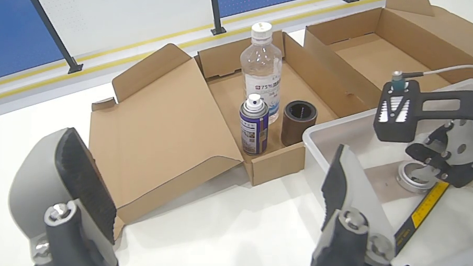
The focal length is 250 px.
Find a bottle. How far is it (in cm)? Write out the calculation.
Position in the image: (261, 60)
Edges: (243, 73), (280, 73)
Apparent span = 280 - 243 = 37 px
Real span ~ 6.0 cm
Depth = focal length * real span / apparent span = 250 * 6.0 / 37 = 40.5 cm
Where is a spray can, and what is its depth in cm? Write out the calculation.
Position in the image: (254, 112)
Edges: (240, 124), (268, 124)
Apparent span = 268 - 240 = 28 px
Real span ~ 4.2 cm
Depth = focal length * real span / apparent span = 250 * 4.2 / 28 = 37.5 cm
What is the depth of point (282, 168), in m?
0.384
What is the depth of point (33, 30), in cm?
222.2
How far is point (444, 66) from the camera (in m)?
0.484
